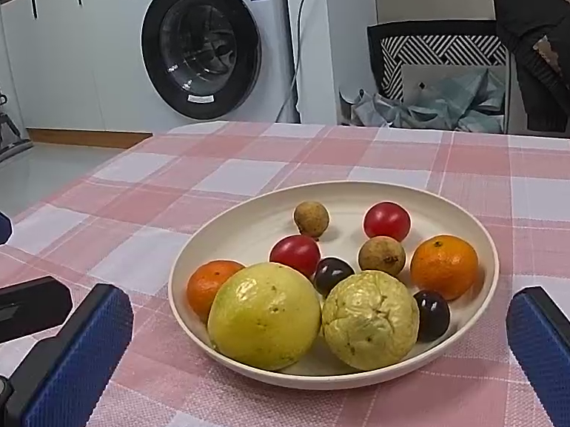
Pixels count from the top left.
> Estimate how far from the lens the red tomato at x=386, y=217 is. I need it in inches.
11.9 inches
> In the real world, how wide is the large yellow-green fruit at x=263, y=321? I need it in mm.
49 millimetres
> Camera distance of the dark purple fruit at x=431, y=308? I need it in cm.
21.8 centimetres
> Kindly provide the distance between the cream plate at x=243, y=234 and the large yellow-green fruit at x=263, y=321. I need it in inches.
5.6 inches
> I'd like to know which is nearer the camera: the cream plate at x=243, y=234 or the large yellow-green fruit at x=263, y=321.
the large yellow-green fruit
